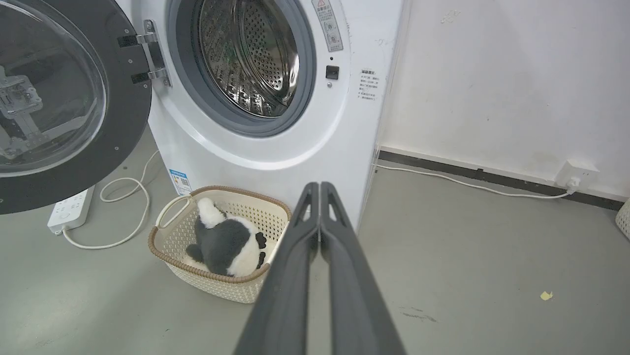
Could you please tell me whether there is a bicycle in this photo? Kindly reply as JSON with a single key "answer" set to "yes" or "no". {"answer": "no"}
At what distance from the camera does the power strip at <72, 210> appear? Maybe 0.749 m.
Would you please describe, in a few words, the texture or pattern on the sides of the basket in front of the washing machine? Perforated with many small holes
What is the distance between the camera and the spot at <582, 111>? Depth: 0.713 m.
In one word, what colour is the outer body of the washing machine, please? White
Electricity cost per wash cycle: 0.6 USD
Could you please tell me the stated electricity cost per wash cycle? The stated electricity cost per wash cycle is 0.6 USD.
